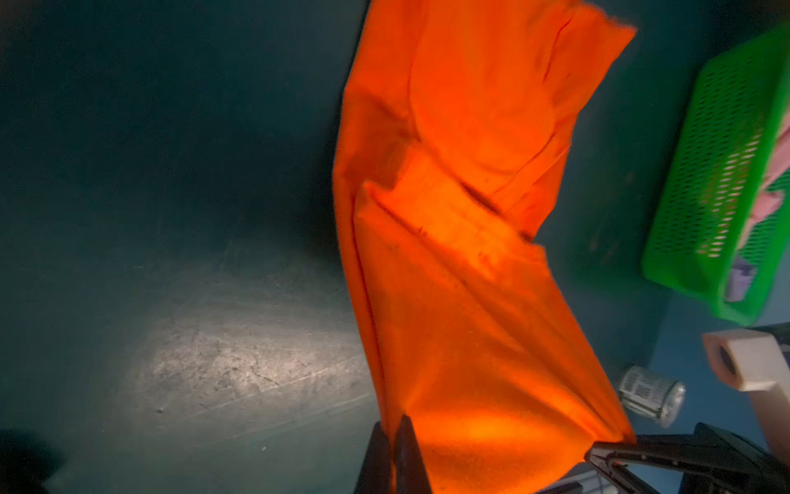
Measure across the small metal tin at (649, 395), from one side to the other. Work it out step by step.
True size ≈ 6.5 cm
Edges: (641, 415), (659, 375)
Size in the image = √((659 − 641)² + (415 − 375)²) = 44 px
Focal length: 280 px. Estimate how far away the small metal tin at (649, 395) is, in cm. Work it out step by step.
Depth = focal length × true size ÷ size in the image = 280 × 6.5 ÷ 44 = 41.4 cm
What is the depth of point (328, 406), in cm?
21.7
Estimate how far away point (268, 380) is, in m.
0.191
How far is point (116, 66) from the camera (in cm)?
13.0
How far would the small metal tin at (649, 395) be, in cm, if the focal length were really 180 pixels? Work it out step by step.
Depth = focal length × true size ÷ size in the image = 180 × 6.5 ÷ 44 = 26.6 cm
